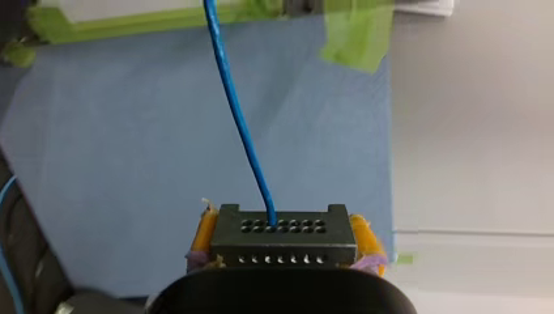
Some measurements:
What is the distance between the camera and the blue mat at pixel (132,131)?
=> 65.3 cm
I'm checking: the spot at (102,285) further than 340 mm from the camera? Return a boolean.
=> true
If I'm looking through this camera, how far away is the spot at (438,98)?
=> 64.9 cm
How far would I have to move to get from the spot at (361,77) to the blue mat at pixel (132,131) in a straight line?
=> 37.9 cm
